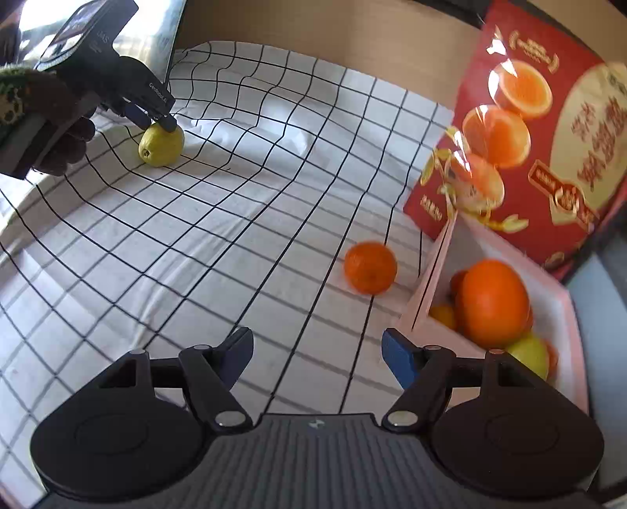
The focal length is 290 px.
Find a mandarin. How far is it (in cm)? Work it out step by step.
Location: (370, 267)
Edge pixels: (343, 265), (397, 271)
Apparent size = sqrt((397 - 343)^2 + (271 - 265)^2) = 54 px
Physical size: about 4.9 cm
Depth = focal length * physical size / apparent size = 290 * 4.9 / 54 = 26.3 cm
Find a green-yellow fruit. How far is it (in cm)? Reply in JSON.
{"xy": [527, 354], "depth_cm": 20.0}
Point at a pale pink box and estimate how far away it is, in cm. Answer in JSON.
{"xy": [434, 282], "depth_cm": 21.2}
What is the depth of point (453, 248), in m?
0.332
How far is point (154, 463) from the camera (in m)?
0.038
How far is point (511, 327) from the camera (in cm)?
19.7
